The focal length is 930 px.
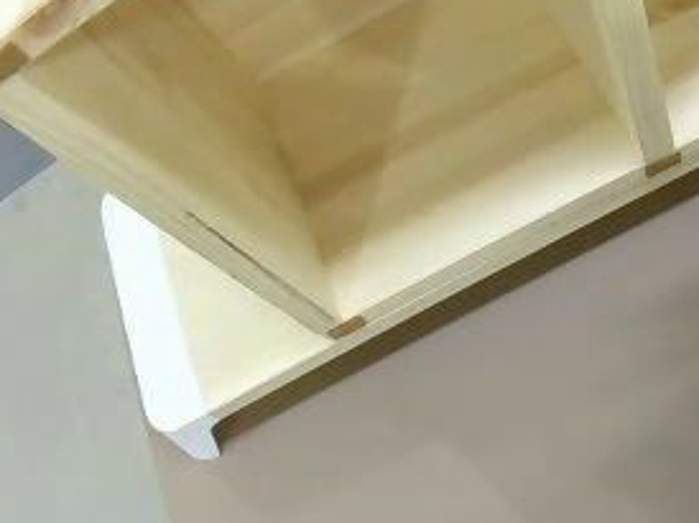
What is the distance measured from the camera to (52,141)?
31.3 centimetres

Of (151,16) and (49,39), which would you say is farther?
(151,16)

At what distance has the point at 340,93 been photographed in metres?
0.557

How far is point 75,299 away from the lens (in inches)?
72.05

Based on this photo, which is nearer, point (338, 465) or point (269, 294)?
point (269, 294)

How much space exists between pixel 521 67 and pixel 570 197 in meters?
0.092

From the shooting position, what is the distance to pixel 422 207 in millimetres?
503

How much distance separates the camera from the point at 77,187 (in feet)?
6.366

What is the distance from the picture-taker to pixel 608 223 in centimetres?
52.8

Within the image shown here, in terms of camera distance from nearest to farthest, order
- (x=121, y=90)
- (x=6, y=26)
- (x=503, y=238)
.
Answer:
(x=6, y=26), (x=121, y=90), (x=503, y=238)

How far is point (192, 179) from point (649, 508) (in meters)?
0.288

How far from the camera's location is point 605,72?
425 mm

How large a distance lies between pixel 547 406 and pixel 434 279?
0.097m

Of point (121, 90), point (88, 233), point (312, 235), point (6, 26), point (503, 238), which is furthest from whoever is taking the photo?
point (88, 233)

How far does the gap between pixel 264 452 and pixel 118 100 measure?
28.4 centimetres

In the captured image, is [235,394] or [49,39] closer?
[49,39]

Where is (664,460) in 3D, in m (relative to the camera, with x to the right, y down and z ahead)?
(0.168, 0.105, 0.465)

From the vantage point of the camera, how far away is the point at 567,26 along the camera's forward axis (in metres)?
0.475

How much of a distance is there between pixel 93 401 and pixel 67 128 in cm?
149.2

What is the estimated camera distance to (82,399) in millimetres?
1732

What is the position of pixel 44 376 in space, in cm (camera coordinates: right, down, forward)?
(-62.0, 21.7, 179.7)

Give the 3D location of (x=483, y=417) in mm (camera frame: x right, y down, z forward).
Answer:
(76, 88, 517)

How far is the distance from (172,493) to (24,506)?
128.6 cm
